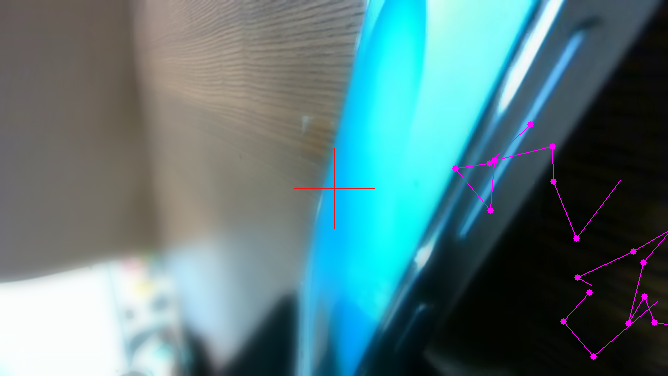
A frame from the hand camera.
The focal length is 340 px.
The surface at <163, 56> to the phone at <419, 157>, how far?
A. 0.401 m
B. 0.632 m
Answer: A
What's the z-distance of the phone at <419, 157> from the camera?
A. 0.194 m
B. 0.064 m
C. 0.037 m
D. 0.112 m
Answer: B
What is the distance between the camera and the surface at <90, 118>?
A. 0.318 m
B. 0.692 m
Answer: B
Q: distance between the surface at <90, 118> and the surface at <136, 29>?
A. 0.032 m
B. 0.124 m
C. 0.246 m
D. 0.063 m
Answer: C
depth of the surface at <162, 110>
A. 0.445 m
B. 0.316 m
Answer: A
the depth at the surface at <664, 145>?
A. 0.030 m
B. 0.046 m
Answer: B
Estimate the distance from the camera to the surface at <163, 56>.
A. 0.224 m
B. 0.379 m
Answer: B
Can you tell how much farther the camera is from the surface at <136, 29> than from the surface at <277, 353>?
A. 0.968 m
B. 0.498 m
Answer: B
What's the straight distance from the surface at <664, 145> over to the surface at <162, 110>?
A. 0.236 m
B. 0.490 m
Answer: B
